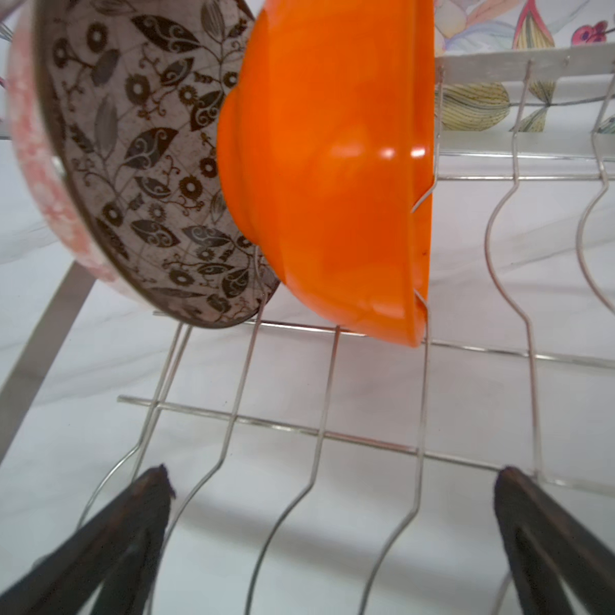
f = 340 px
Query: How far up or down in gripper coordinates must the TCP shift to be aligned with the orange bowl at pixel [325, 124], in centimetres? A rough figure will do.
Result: up by 9 cm
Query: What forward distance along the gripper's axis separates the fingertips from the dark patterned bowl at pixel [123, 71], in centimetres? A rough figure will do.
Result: 9 cm
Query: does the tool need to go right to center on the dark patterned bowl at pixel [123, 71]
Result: nope
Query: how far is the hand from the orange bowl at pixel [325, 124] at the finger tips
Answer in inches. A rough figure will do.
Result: 3 in
